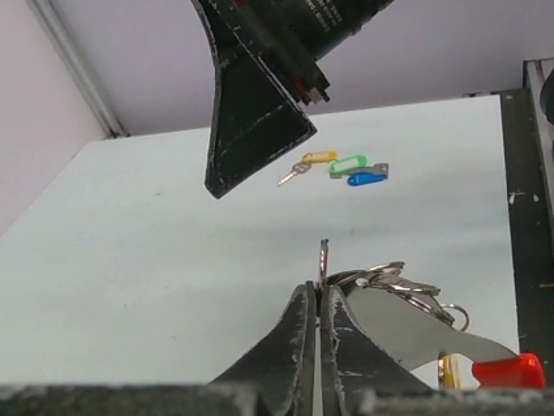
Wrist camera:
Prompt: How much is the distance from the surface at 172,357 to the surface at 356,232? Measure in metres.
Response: 0.229

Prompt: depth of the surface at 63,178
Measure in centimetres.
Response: 86.7

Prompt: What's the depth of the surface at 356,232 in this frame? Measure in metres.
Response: 0.552

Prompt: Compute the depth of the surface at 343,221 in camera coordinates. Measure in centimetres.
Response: 57.3

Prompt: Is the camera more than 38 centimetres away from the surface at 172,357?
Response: Yes.

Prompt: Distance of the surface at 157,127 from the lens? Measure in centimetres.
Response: 98.4

